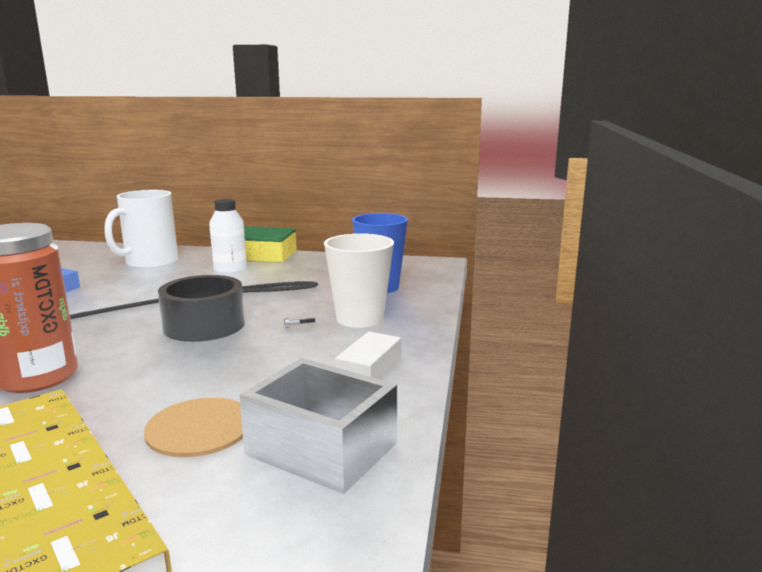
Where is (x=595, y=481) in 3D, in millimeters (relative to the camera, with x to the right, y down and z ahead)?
(258, 235, 751)

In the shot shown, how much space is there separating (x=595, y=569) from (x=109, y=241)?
2.575 feet

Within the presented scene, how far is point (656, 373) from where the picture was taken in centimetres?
52.3

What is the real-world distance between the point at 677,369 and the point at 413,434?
210 mm

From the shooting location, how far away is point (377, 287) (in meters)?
0.716

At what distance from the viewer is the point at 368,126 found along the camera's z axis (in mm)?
1052

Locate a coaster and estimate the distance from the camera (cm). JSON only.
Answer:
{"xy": [195, 427], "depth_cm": 51.8}

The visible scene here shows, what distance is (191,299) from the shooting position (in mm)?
682

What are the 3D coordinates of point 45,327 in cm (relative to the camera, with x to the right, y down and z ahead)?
(-30.7, 3.8, 57.2)

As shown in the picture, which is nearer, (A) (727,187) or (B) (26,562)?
(B) (26,562)

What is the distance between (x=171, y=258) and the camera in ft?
3.224

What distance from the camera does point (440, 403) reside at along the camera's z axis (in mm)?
562

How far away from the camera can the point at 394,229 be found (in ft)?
2.657

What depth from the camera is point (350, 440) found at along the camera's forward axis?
43.7 cm

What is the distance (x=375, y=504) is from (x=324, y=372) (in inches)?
4.77

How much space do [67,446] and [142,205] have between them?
0.547m

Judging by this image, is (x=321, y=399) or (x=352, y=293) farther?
(x=352, y=293)

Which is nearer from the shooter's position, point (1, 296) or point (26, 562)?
point (26, 562)
